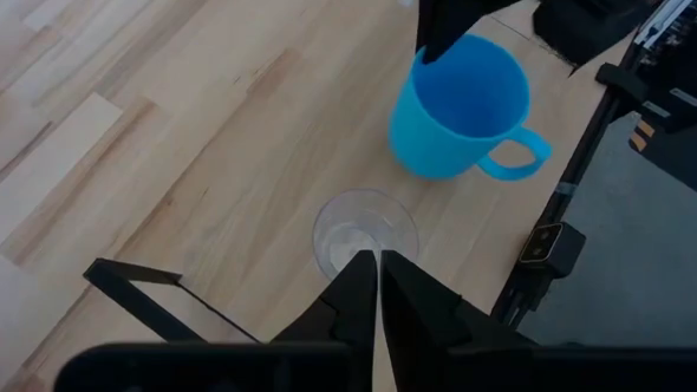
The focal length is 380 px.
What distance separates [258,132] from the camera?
0.410 meters

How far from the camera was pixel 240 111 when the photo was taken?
1.362ft

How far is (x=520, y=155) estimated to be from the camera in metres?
0.394

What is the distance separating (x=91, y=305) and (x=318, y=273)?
0.713 ft

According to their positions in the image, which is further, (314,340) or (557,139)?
(557,139)

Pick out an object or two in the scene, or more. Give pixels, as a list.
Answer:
- clear cup (364, 235)

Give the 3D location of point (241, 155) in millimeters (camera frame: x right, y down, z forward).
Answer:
(-113, -43, 402)

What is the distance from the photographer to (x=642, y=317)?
1.214m

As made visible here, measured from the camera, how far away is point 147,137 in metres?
0.398

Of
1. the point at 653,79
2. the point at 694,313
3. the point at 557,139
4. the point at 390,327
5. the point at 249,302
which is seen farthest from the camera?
the point at 694,313

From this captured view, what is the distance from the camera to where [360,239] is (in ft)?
1.146

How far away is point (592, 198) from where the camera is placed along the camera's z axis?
1.311 meters

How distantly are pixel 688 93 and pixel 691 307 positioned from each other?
103.0 cm

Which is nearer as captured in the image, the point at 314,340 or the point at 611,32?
the point at 314,340

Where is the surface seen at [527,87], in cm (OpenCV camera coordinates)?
(12.4, -7.5, 26.6)

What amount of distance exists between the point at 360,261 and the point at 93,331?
0.362 metres

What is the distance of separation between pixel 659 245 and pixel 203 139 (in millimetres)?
1510

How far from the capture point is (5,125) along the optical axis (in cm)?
38.7
